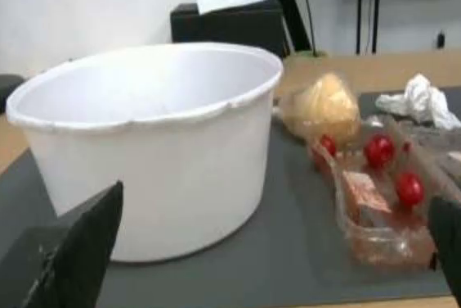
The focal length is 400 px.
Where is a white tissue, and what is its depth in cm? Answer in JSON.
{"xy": [422, 102], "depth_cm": 48.4}
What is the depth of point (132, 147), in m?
0.270
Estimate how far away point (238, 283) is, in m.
0.292
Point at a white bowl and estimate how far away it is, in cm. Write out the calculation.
Location: (193, 154)
Edge pixels: (37, 163), (267, 143)
Size in pixels = √((267 − 37)² + (163 − 143)²) = 231 px
Actual size ≈ 17.9 cm
Distance = focal length × actual size / size in pixels = 400 × 17.9 / 231 = 31.0 cm
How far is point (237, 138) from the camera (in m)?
0.301
